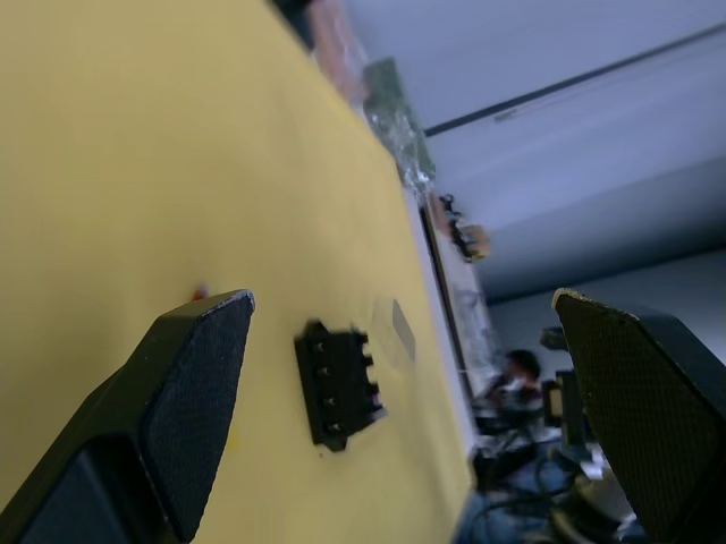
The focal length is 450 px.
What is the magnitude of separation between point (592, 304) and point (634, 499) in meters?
0.035

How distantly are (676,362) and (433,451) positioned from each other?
449 millimetres

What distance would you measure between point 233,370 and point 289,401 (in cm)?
17.0

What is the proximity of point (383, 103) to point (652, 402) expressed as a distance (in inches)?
29.38

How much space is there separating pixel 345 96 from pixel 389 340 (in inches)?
13.85

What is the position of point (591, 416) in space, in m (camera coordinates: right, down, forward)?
(0.046, 0.029, 0.088)

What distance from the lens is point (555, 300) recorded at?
0.110 metres

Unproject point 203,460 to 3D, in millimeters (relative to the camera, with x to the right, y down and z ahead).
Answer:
(-26, 31, 73)

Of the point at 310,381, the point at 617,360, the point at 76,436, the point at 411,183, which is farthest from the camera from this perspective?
the point at 411,183

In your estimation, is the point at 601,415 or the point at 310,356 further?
the point at 310,356

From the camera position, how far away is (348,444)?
294mm

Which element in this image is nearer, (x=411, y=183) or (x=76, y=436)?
(x=76, y=436)

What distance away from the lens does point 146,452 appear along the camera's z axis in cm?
5.7

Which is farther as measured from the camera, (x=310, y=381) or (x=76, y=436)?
(x=310, y=381)

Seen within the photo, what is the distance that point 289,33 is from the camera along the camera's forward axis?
0.460 metres

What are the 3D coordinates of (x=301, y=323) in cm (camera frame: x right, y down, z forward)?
(-4.0, 3.5, 29.2)

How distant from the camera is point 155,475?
0.194 feet

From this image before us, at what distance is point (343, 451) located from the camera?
0.283m

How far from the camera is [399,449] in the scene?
1.243 ft

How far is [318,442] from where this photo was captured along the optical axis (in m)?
0.255

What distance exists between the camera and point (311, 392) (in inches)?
10.20

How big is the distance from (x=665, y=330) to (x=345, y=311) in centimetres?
29.5

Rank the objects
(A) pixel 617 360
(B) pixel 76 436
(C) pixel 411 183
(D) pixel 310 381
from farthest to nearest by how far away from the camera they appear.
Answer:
(C) pixel 411 183
(D) pixel 310 381
(A) pixel 617 360
(B) pixel 76 436
